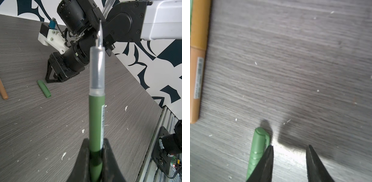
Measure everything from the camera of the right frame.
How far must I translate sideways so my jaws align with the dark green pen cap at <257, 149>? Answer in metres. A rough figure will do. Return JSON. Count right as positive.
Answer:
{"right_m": -0.03}
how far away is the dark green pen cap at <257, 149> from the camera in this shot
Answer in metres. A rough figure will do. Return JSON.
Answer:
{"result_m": 0.10}
